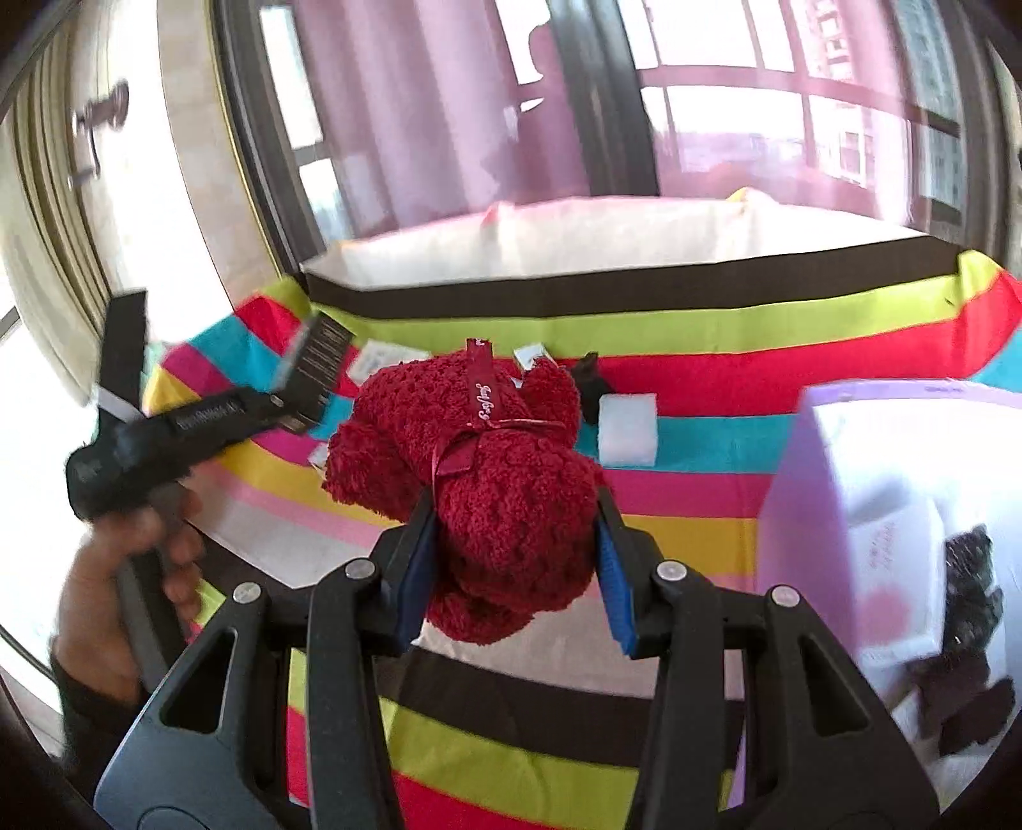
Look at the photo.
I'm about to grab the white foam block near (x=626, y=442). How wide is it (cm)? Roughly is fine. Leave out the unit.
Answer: 4
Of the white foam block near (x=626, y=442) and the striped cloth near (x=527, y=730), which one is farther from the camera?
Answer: white foam block
